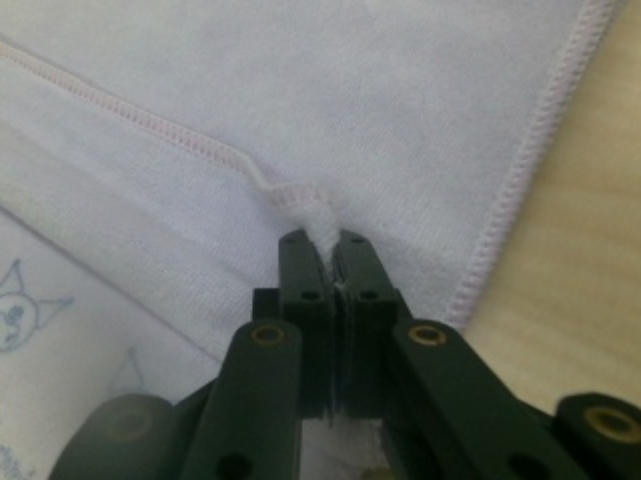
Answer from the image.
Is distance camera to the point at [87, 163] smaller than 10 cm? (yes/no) No
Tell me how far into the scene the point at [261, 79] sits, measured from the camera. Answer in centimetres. 14.8
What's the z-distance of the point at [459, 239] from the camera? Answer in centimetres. 9.8
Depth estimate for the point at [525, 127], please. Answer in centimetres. 10.6
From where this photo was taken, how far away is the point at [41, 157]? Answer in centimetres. 15.3
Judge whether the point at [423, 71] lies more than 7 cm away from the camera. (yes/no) Yes
